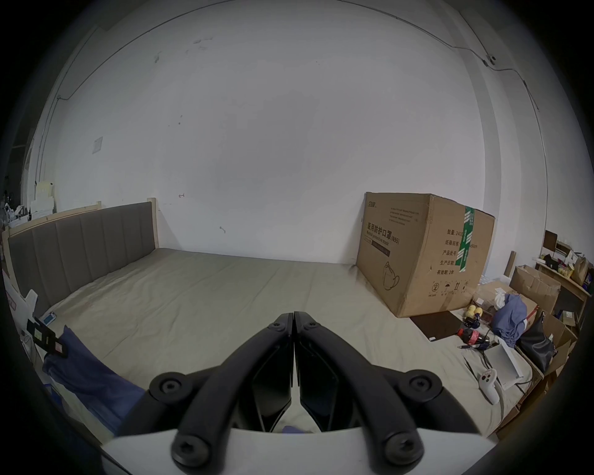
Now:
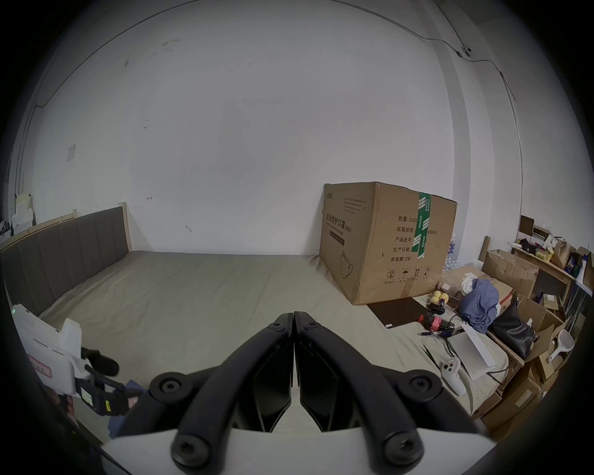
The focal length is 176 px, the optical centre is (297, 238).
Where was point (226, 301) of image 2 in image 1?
[268, 309]
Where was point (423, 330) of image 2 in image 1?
[462, 343]
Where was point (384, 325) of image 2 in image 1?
[428, 338]
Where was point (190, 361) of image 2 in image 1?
hidden
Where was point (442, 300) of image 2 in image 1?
[477, 314]
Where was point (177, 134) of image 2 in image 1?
[214, 132]
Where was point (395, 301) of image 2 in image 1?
[434, 314]
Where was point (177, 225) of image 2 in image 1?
[210, 225]
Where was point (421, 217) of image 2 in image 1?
[466, 231]
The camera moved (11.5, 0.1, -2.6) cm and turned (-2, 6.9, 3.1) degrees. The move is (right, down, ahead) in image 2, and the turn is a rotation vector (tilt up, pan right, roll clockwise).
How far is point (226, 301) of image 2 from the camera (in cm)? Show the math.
In image 1: (268, 309)
Lens distortion: too large to triangulate
Depth by eye ~ 63.8 cm
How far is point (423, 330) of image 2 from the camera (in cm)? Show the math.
In image 1: (462, 343)
Lens distortion: too large to triangulate
Depth by eye ~ 48.6 cm
